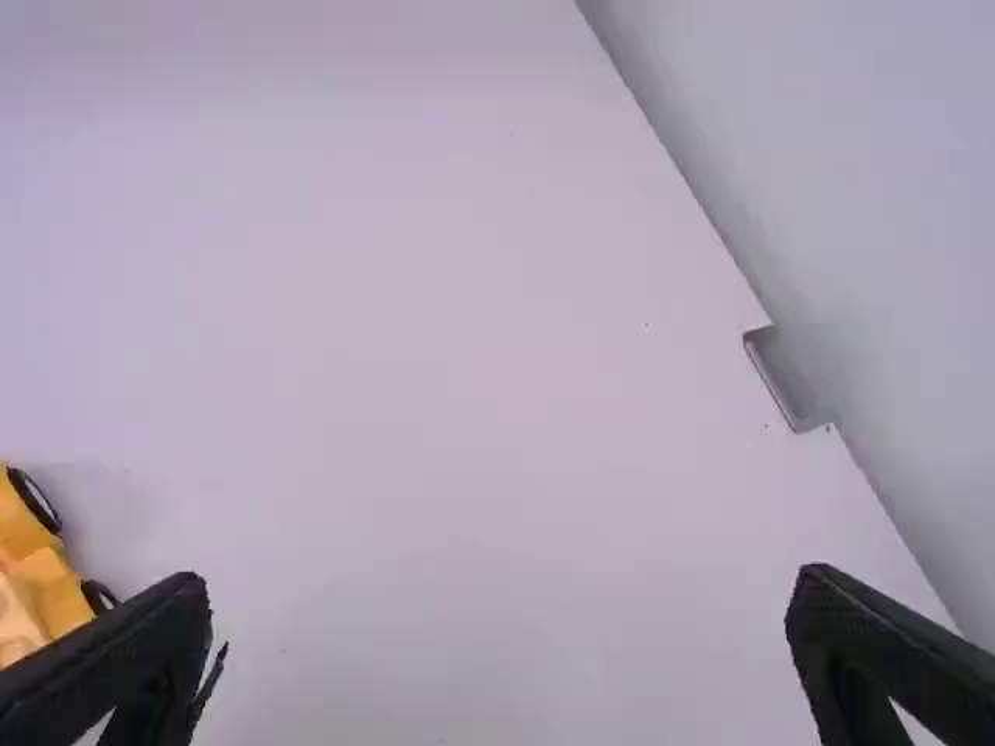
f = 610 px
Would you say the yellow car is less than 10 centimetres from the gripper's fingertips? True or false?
false
